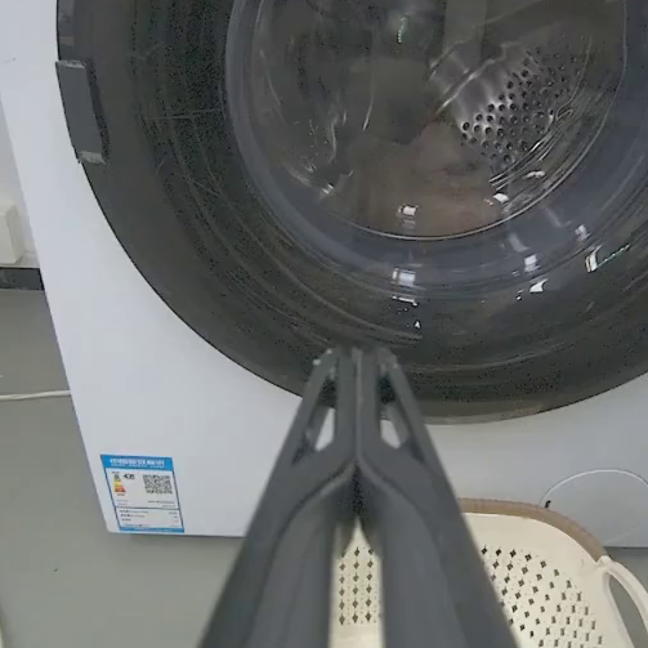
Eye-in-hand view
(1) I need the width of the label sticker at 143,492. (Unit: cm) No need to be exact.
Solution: 7 centimeters.
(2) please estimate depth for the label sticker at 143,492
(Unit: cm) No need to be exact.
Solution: 62 centimeters.
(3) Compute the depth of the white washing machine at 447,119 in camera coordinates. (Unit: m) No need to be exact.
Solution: 0.47 meters.
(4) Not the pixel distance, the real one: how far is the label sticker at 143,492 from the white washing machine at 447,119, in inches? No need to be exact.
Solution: 18 inches.
